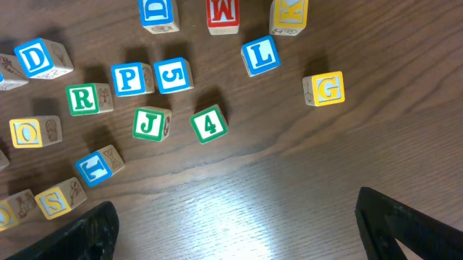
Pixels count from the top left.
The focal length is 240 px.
A box must be placed so both the green-faced cube at pixel (207, 122) and the wooden block at pixel (36, 130) are to its left in the image. Which one should it sit just beside, the green-faced cube at pixel (207, 122) or the wooden block at pixel (36, 130)? Answer in JSON. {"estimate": "the green-faced cube"}
For a vector drawn from the green-faced cube at pixel (207, 122) to the wooden block at pixel (36, 130) in image coordinates, does its horizontal component point left or right? Answer in JSON. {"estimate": "left"}
